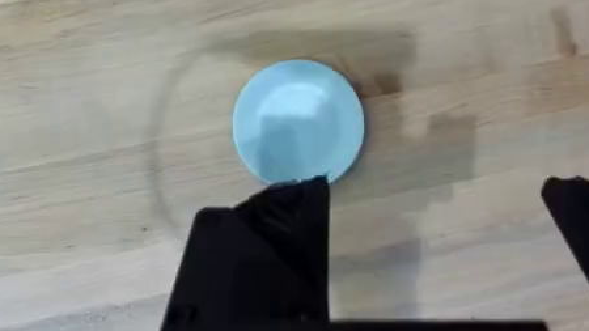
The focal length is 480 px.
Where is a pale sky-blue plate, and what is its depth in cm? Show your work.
Pixel: (300, 127)
Edge pixels: (231, 124), (364, 119)
Apparent span = sqrt((364 - 231)^2 + (124 - 119)^2) = 133 px
True span: about 11.6 cm
Depth = focal length * true span / apparent span = 480 * 11.6 / 133 = 41.9 cm
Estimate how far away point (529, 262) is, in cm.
45.4
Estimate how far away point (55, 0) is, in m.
0.402
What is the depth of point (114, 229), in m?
0.429
